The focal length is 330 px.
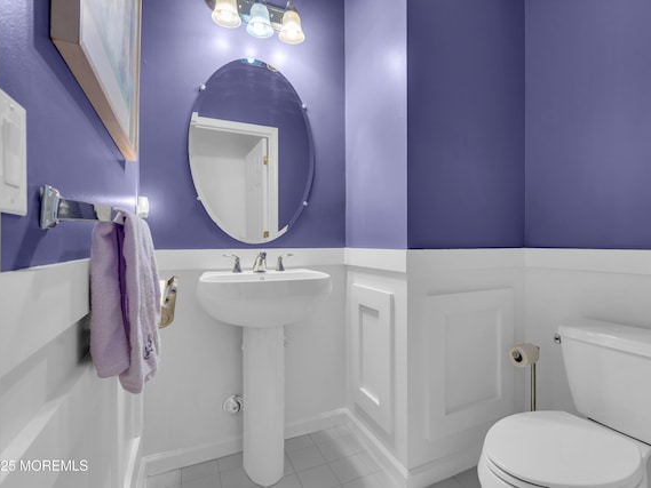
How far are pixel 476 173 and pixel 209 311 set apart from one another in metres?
1.34

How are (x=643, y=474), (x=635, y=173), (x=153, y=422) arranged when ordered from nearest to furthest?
(x=643, y=474), (x=635, y=173), (x=153, y=422)

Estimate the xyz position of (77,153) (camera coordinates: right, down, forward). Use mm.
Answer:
(-422, -154, 584)

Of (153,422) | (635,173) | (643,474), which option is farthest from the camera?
(153,422)

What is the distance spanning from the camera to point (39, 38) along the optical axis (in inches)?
17.1

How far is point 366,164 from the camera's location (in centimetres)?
169

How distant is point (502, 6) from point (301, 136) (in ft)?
3.92

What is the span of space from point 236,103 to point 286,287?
1.02 metres

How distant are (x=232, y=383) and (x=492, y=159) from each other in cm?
169

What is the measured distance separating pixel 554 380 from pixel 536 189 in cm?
92

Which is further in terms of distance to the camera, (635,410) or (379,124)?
(379,124)

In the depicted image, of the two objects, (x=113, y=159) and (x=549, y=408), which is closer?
(x=113, y=159)

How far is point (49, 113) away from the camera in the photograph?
0.47 meters

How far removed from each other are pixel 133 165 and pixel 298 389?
1.33 meters

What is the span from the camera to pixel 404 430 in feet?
4.54

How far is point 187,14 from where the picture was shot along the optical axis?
5.23ft

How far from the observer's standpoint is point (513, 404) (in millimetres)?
1600

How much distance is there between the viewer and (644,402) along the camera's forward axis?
1.01 m

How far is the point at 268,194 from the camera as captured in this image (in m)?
1.75

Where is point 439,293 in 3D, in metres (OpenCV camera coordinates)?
(0.51, 0.22, 1.44)

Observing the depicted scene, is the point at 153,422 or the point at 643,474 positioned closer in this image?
the point at 643,474

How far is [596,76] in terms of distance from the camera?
1.37 m

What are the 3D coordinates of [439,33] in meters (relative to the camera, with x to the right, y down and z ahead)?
(0.51, -0.94, 1.46)
